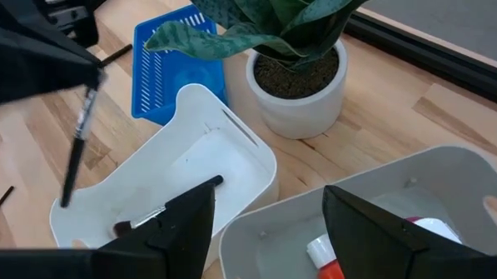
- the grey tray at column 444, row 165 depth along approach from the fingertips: 0.092 m
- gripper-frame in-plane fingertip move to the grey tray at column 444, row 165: right 0.142 m, down 0.027 m
